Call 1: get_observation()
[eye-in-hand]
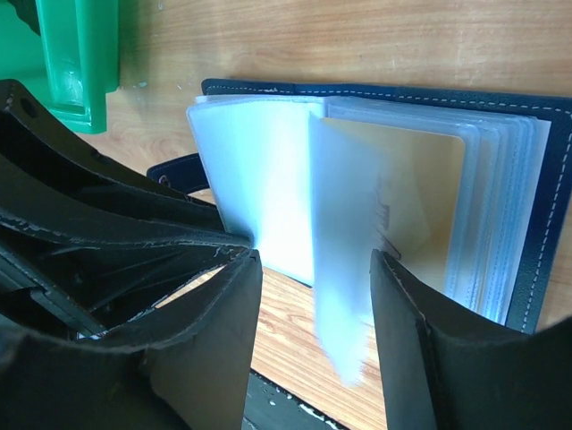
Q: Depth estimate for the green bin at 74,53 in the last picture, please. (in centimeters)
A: About 20.7cm
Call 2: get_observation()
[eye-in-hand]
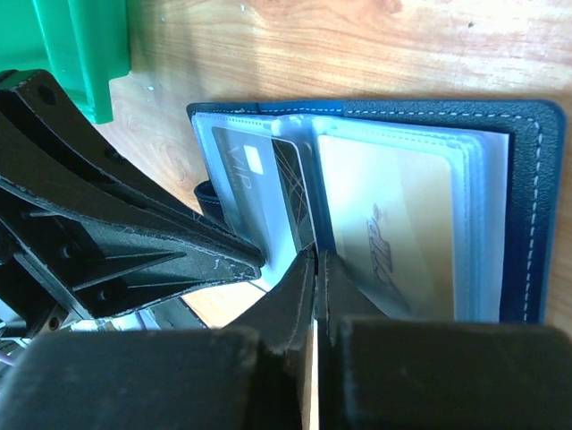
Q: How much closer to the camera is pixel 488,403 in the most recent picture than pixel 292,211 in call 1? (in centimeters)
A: 14.9cm
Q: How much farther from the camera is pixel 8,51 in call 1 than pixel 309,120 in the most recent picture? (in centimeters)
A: 13.1cm
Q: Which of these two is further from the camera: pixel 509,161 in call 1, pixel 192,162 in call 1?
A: Pixel 192,162 in call 1
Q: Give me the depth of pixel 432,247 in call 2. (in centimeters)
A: About 10.0cm
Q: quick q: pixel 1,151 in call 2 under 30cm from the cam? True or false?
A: True
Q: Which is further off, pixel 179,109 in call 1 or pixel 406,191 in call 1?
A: Pixel 179,109 in call 1
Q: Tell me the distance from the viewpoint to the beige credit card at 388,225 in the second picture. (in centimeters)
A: About 11.0cm
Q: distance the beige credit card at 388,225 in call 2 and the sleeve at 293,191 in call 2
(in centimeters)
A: About 4.3cm
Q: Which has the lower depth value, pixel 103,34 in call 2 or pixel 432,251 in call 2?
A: Pixel 432,251 in call 2
